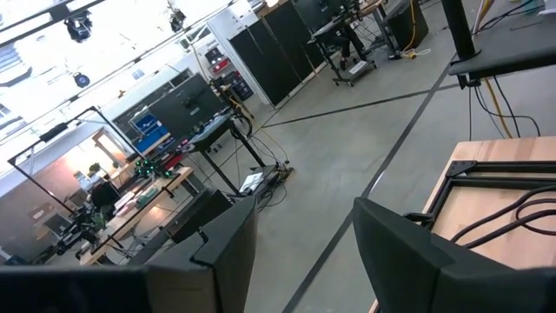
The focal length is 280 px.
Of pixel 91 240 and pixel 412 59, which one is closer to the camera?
pixel 91 240

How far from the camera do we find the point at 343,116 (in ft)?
12.655

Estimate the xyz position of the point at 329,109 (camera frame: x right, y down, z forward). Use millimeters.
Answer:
(761, -756, 4369)

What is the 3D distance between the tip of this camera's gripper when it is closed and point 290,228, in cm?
256.5

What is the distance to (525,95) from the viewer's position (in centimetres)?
211.7

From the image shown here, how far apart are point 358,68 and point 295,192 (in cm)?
268.9

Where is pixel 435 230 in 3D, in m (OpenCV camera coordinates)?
(0.372, 0.173, 0.669)

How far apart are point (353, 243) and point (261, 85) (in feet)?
13.084

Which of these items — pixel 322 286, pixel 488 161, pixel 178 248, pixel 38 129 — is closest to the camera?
pixel 178 248

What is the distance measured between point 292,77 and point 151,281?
576.4 centimetres

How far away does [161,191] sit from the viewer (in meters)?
2.692

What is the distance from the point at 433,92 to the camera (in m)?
2.989

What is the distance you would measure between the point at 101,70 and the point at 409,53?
4.718 metres

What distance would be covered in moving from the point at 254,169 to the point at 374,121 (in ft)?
5.304

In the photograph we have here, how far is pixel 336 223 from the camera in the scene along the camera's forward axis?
89.63 inches

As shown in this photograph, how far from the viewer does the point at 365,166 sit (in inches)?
105.54

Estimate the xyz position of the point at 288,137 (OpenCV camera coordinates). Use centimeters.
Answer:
(12.7, -32.4, 436.9)

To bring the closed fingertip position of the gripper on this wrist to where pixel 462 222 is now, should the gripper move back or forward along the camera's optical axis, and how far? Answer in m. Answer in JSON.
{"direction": "forward", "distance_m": 0.535}

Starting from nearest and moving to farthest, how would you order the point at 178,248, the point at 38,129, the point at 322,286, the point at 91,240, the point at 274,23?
the point at 178,248
the point at 322,286
the point at 91,240
the point at 38,129
the point at 274,23

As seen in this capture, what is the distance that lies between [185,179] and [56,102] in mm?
2687

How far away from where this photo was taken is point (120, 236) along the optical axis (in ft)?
8.034

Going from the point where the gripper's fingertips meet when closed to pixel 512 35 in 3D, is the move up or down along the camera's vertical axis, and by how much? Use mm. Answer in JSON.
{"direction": "up", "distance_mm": 401}

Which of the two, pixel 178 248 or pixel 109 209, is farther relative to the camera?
pixel 109 209

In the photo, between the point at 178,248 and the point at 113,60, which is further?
the point at 113,60

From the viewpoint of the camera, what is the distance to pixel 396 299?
0.245 feet

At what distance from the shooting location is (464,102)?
2.558 meters

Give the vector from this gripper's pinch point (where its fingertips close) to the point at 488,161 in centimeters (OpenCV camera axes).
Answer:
(53.0, -1.3, 61.2)
